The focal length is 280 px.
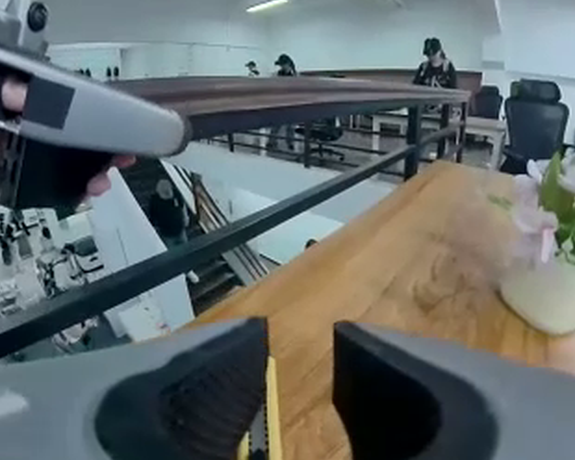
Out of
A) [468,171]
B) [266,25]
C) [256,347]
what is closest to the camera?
[256,347]

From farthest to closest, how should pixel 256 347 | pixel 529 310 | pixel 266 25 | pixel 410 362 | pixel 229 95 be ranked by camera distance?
pixel 266 25, pixel 229 95, pixel 529 310, pixel 256 347, pixel 410 362

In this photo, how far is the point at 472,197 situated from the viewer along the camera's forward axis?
546mm

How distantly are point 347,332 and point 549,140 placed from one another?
7.839 ft

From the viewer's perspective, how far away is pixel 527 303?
239mm

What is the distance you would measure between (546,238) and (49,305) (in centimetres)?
50.7

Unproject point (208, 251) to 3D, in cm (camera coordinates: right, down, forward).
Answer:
(-11.6, 3.3, 40.8)

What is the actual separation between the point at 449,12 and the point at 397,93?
5.442 m

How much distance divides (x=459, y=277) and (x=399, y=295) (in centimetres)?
9.0

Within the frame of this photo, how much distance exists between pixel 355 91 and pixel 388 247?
36.1 centimetres

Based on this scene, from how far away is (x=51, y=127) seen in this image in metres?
0.090

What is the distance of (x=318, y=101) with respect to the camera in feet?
1.521

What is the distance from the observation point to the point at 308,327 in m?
0.266

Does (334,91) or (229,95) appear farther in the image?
(334,91)

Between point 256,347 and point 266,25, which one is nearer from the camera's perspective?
point 256,347

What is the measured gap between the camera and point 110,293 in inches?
12.21

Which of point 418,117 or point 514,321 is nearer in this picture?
point 514,321

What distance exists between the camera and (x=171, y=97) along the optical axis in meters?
0.277

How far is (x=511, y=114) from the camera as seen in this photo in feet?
5.267

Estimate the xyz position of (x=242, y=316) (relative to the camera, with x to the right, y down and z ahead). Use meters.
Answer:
(-0.045, 0.086, 0.277)

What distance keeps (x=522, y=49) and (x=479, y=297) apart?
5.740 metres

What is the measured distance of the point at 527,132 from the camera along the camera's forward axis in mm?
1550

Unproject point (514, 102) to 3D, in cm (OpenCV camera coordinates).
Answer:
(170.7, -88.8, 158.0)
